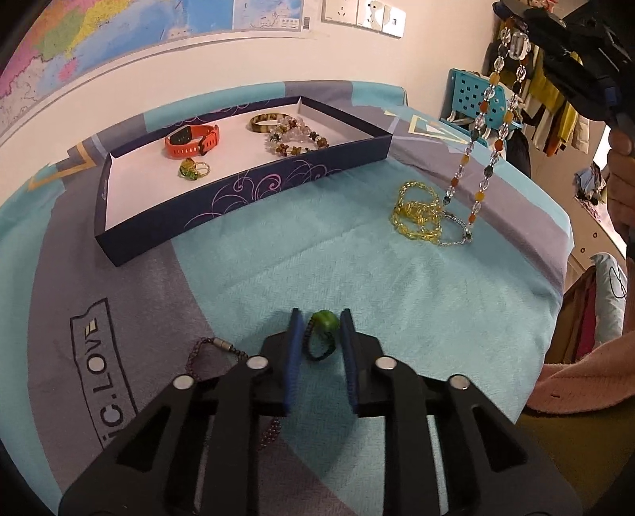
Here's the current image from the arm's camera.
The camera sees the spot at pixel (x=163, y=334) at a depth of 0.112 m.
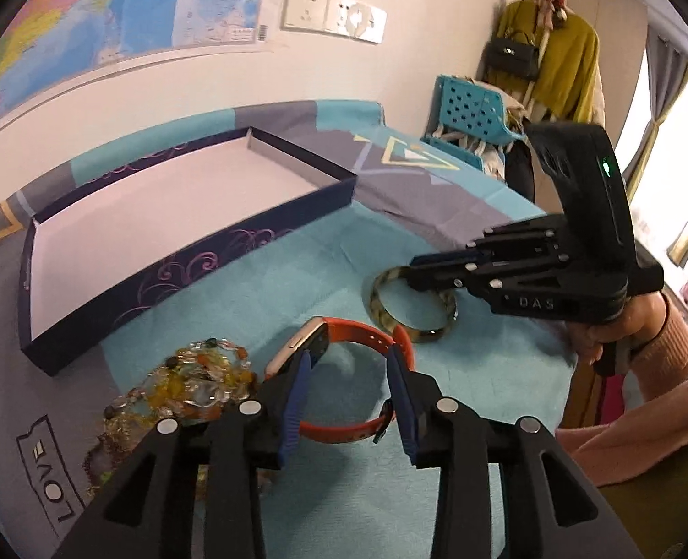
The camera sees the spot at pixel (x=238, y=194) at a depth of 0.248 m.
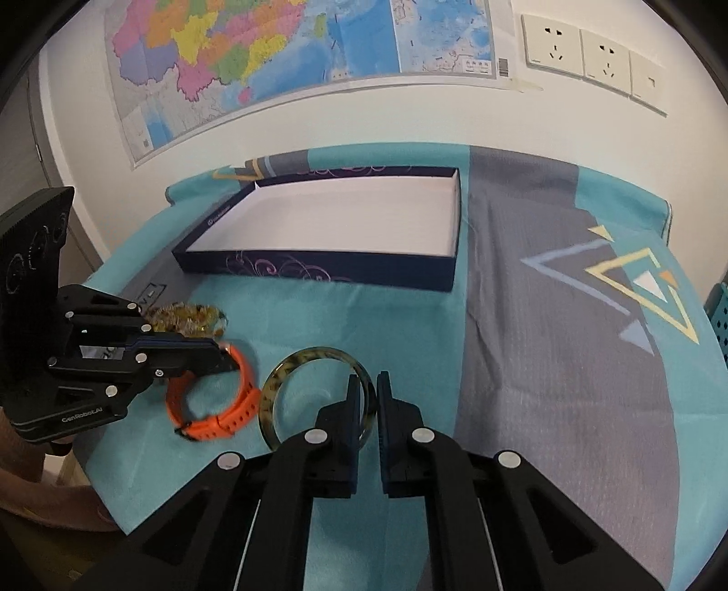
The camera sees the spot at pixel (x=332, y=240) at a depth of 0.263 m.
